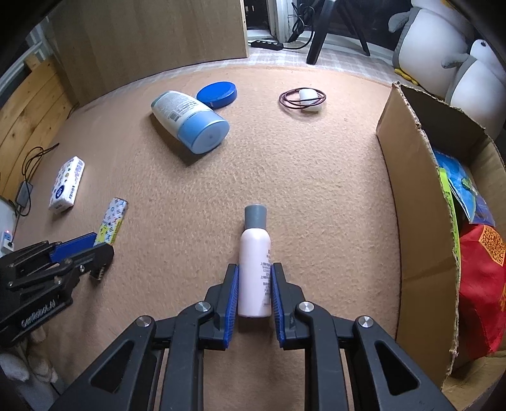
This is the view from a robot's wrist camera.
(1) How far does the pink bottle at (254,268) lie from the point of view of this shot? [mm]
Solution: 111
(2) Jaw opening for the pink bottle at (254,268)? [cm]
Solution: 1.9
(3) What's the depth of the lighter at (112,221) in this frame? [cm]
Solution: 15.0
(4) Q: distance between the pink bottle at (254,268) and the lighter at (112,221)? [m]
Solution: 0.142
